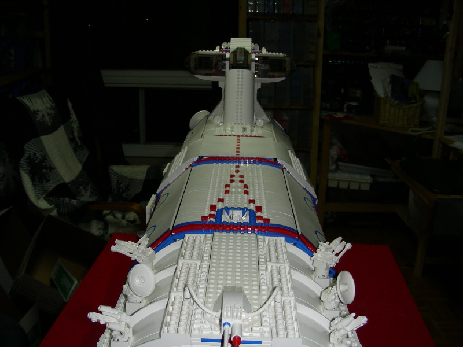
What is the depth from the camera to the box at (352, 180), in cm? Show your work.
Edge pixels: (327, 178), (372, 182)
Physical span parallel to the image plane ≈ 29.9 cm
Span in pixels = √((372 - 327)² + (182 - 178)²) = 45 px
Focal length ≈ 510 px
Distance from the camera = focal length · physical span / span in pixels = 510 · 29.9 / 45 = 338.9 cm
